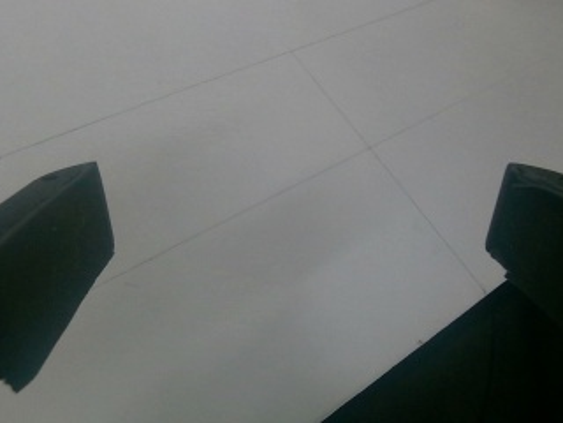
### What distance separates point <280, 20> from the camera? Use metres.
0.284

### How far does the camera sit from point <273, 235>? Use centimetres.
20.8

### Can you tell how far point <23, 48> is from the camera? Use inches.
9.4

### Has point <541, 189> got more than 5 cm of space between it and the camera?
yes

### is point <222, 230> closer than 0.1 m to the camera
no

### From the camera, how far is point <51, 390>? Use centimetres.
16.1

